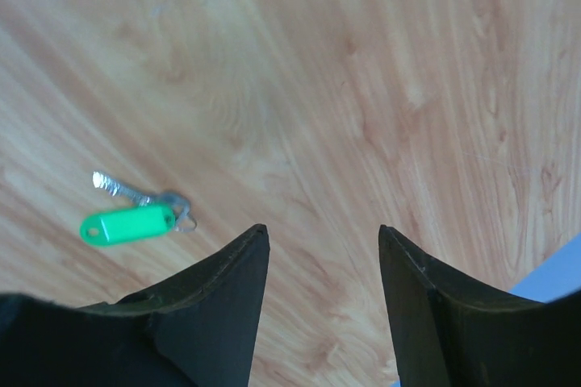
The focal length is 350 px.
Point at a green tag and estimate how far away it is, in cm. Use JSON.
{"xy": [135, 223], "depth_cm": 19.6}
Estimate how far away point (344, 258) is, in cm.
29.6
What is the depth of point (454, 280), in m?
0.084
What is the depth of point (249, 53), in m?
0.185
